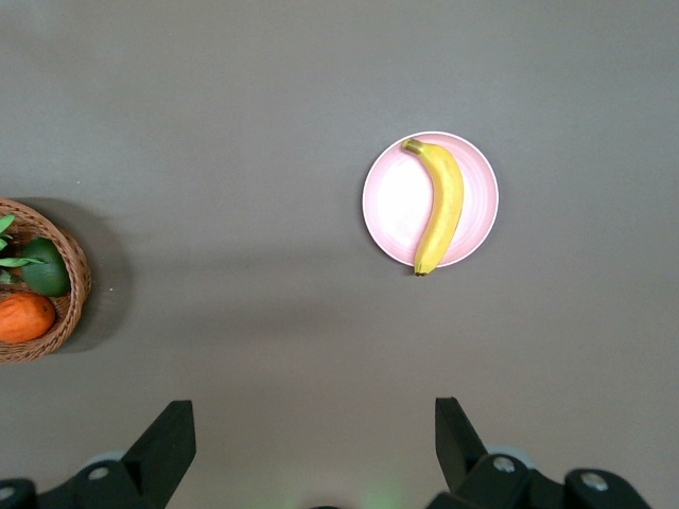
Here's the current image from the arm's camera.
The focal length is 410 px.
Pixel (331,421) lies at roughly 68.0 cm from the camera.
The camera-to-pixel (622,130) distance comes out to 59.7 cm.
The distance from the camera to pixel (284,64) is 59.1 cm.
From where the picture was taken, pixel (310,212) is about 62.5 cm away.
